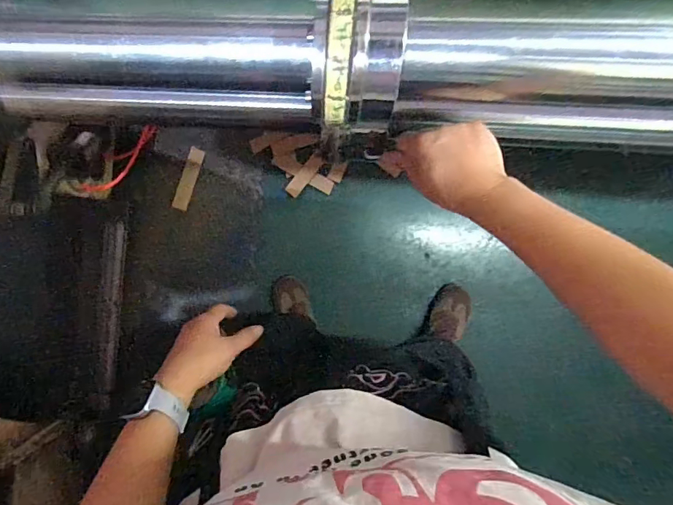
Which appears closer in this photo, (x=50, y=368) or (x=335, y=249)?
(x=50, y=368)

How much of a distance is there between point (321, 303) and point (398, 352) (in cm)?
23.9

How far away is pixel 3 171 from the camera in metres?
0.718

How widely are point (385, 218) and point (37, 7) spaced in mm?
984

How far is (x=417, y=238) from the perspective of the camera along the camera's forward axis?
1317 mm

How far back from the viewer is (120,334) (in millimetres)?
1187

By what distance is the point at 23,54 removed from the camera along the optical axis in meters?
0.361

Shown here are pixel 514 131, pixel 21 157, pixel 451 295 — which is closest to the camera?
pixel 514 131

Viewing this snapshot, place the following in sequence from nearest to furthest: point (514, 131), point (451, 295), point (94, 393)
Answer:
point (514, 131), point (94, 393), point (451, 295)

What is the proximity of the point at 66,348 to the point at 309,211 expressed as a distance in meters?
0.727

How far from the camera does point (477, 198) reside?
1.420 ft

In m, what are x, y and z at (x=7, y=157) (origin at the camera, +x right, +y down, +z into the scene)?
(-0.561, -0.161, 0.718)

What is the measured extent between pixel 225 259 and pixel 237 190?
0.198m

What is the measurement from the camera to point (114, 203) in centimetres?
114.3

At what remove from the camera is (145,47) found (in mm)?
365

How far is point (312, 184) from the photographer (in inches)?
51.33

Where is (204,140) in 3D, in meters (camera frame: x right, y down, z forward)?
(-0.360, -0.306, 1.224)

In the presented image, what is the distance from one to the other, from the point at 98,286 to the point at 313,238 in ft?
1.950

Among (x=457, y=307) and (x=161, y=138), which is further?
(x=457, y=307)

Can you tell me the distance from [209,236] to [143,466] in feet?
3.085

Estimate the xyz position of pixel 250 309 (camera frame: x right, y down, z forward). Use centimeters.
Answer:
(-25.1, 16.0, 132.2)

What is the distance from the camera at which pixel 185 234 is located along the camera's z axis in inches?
49.75

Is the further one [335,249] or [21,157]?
[335,249]
